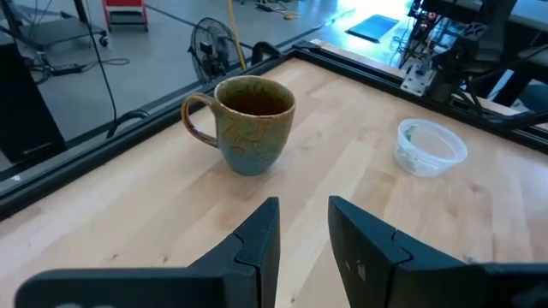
What would you say the width of the mug is? 11.2 cm
camera to the mug distance pls 40.0 cm
